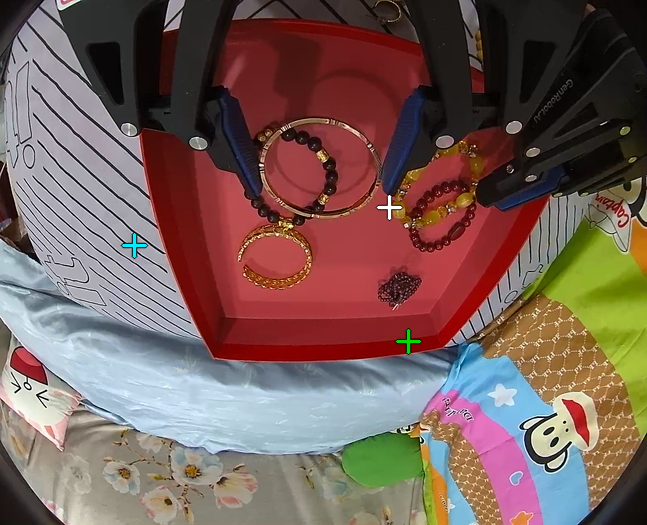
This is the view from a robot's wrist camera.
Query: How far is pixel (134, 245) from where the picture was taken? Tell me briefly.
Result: Maybe 167 mm.
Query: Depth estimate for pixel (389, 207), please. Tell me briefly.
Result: Its depth is about 174 mm.
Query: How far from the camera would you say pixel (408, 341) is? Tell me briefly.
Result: About 241 mm from the camera.
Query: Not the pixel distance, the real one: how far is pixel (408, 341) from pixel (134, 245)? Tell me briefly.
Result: Estimated: 278 mm.
